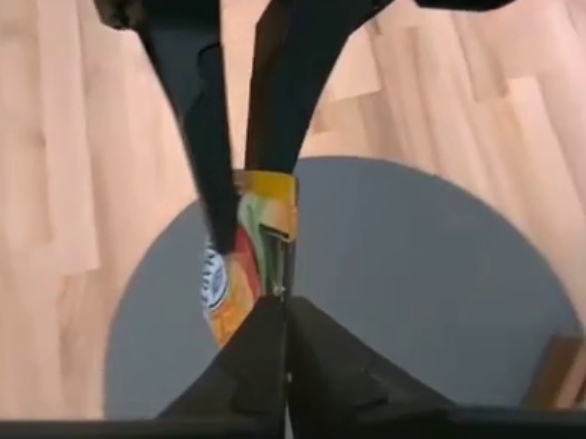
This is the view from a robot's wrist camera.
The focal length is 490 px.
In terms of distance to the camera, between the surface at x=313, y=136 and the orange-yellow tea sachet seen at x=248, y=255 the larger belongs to the surface at x=313, y=136.
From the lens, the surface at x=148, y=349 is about 39.8 cm away.
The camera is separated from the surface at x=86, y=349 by 40.4 cm.
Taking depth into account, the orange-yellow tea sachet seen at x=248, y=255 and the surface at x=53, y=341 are 35.9 cm apart.
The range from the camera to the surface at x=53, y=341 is 41.0 cm.
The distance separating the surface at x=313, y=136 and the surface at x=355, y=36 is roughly 10.0 cm.
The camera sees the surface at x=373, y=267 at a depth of 39.7 cm.
